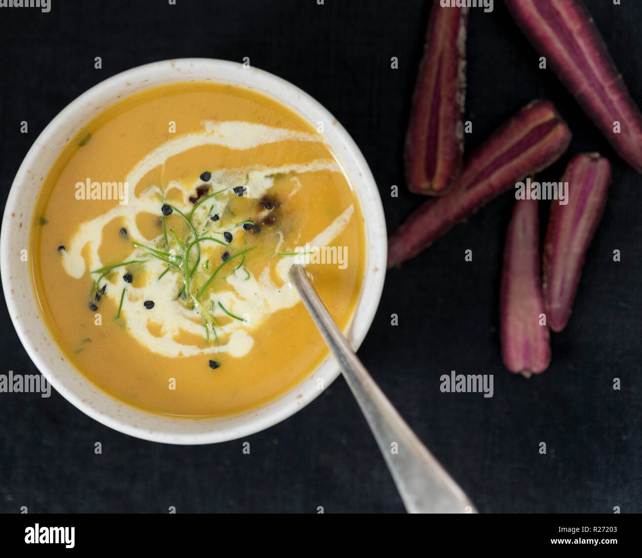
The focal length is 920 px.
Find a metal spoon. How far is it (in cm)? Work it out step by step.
Location: (385, 421)
Edge pixels: (289, 269), (445, 512)
Size in the image = sqrt((445 - 289)**2 + (512 - 269)**2) = 289 px
True size ~ 8.9 cm
Distance from the camera = focal length * true size / size in the image = 920 * 8.9 / 289 = 28.3 cm
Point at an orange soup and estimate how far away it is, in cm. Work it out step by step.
Location: (194, 249)
Edge pixels: (115, 395), (276, 102)
Size in the image = sqrt((276 - 115)**2 + (395 - 102)**2) = 334 px
True size ~ 13.9 cm
Distance from the camera = focal length * true size / size in the image = 920 * 13.9 / 334 = 38.3 cm
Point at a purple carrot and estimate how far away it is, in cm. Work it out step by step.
Location: (485, 176)
Edge pixels: (387, 258), (558, 115)
Size in the image = sqrt((558 - 387)**2 + (258 - 115)**2) = 223 px
True size ~ 10.2 cm
Distance from the camera = focal length * true size / size in the image = 920 * 10.2 / 223 = 42.1 cm
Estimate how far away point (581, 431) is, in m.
0.437
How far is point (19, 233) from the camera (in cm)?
37.2
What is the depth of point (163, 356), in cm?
38.9
